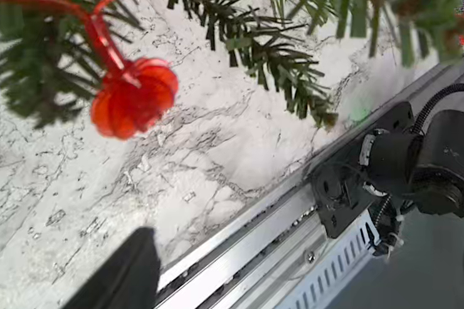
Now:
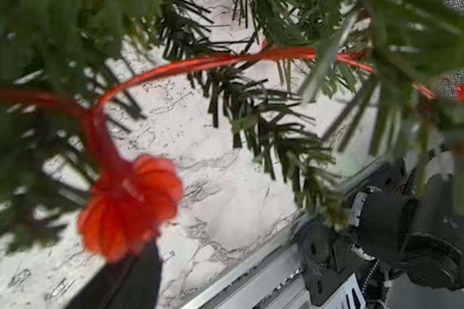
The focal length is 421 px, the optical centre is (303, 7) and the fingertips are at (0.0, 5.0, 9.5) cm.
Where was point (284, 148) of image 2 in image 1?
[275, 63]
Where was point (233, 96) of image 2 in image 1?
[228, 23]
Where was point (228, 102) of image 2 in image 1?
[223, 29]
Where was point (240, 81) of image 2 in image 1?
[233, 9]
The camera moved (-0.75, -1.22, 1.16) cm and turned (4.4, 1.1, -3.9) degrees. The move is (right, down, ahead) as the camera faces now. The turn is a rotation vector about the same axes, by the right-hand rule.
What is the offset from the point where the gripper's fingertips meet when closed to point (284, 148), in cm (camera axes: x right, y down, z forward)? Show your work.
Match in image 1: (275, 63)
Lens distortion: small, but non-square pixels can throw off triangulation
Depth by eye ≈ 12.7 cm
Right of the camera ≈ -0.6 cm
Down from the camera ≈ 4.0 cm
From the fingertips = (right, down, depth) - fingertips = (-0.6, 4.0, 12.7) - (0.0, 5.0, 9.5) = (-0.6, -1.0, 3.2) cm
Between the fingers? no
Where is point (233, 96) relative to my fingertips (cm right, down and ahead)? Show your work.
Match in image 1: (228, 23)
Lens distortion: small, but non-square pixels can throw off triangulation
Depth by eye ≈ 13.3 cm
Right of the camera ≈ -2.2 cm
Down from the camera ≈ 2.6 cm
From the fingertips = (right, down, depth) - fingertips = (-2.2, 2.6, 13.3) - (0.0, 5.0, 9.5) = (-2.2, -2.4, 3.8) cm
Between the fingers? no
